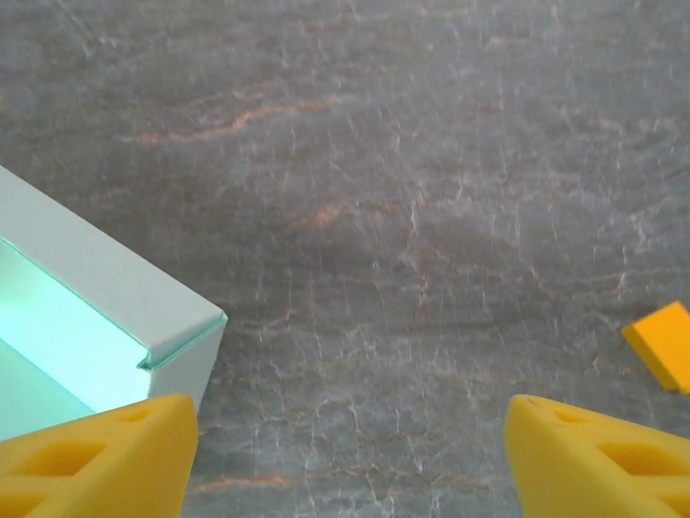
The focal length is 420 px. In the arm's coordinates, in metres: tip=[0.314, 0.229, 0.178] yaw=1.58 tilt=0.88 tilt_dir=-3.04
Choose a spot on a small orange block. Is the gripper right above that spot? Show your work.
Small orange block: at (660, 337)
Spot straight below the gripper: (381, 431)
Offset right in the picture ≈ 0.158 m
Offset up in the picture ≈ 0.048 m
Picture right, in the arm's axes = (cos(yaw), sin(yaw)) = (cos(1.58), sin(1.58)) = (-0.009, 1.000)
Picture up, in the arm's axes = (-sin(yaw), cos(yaw)) = (-1.000, -0.009)
Move = offset right · picture right + offset up · picture up = 0.158 · (-0.009, 1.000) + 0.048 · (-1.000, -0.009) = (-0.049, 0.158) m
Target = tip + move = (0.314, 0.229) + (-0.049, 0.158) = (0.265, 0.387) m
Distance to move = √((-0.049)² + 0.158²) = 0.165 m
Lined up (within 0.02 m)? 0.165 ≥ 0.02, so no
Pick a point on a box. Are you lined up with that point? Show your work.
Box: at (92, 299)
Spot straight below the gripper: (381, 431)
Offset right in the picture ≈ -0.086 m
Offset up in the picture ≈ 0.037 m
Picture right, in the arm's axes = (cos(yaw), sin(yaw)) = (cos(1.58), sin(1.58)) = (-0.009, 1.000)
Picture up, in the arm's axes = (-sin(yaw), cos(yaw)) = (-1.000, -0.009)
Move = offset right · picture right + offset up · picture up = -0.086 · (-0.009, 1.000) + 0.037 · (-1.000, -0.009) = (-0.036, -0.086) m
Target = tip + move = (0.314, 0.229) + (-0.036, -0.086) = (0.278, 0.143) m
Distance to move = √((-0.036)² + (-0.086)²) = 0.093 m
Lined up (within 0.02 m)? 0.093 ≥ 0.02, so no
